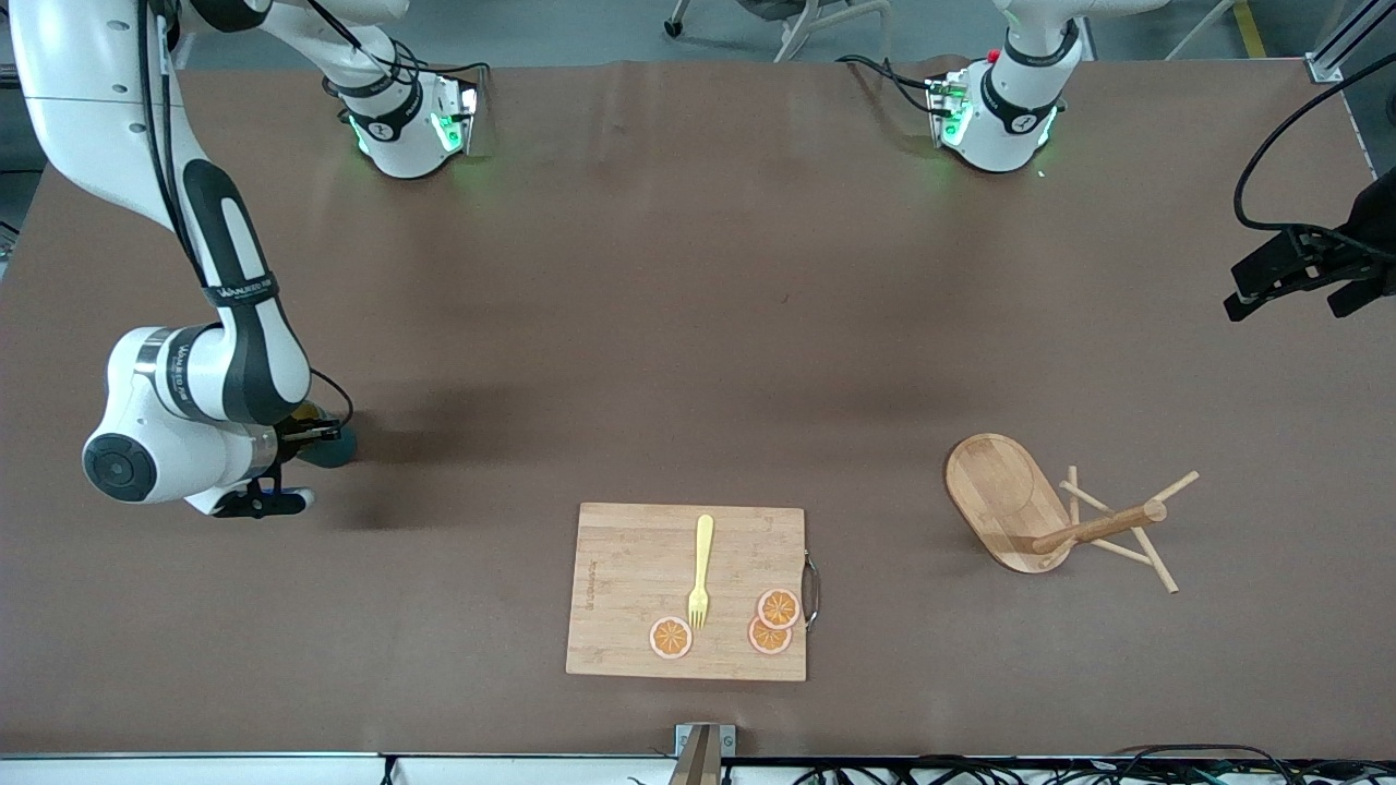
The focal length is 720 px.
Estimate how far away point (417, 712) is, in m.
0.980
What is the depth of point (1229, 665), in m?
0.984
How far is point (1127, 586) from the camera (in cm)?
102.4
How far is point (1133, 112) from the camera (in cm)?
132.2
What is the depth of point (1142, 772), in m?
0.934
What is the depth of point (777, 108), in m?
1.322
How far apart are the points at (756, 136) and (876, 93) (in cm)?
25.1
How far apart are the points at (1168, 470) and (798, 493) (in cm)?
56.0
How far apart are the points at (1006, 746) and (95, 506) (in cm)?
135.5
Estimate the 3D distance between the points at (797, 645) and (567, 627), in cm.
32.2
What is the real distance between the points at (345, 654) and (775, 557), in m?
0.621
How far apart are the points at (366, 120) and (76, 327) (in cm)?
59.5
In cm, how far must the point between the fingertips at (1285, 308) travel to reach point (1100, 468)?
50.9
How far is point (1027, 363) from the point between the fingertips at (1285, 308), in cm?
52.5
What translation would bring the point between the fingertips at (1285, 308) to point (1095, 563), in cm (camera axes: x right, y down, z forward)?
6.5, 32.0, 41.5
